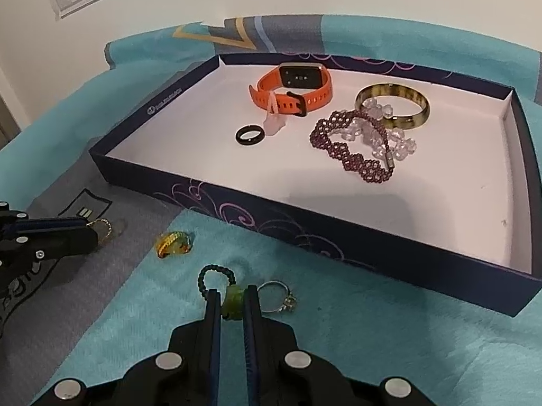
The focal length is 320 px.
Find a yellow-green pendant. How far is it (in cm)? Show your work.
Location: (232, 303)
Endpoints: (232, 320), (233, 284)
Apparent size = √((233 - 232)² + (320 - 284)²) = 36 px
Physical size ≈ 1.6 cm
Depth = focal length × physical size / apparent size = 320 × 1.6 / 36 = 14.2 cm
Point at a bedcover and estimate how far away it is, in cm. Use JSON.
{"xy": [412, 360], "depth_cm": 10.9}
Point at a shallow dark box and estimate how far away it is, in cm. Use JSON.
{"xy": [333, 234], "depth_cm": 13.8}
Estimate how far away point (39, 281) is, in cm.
19.5
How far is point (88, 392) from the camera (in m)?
0.067
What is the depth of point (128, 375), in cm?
7.1
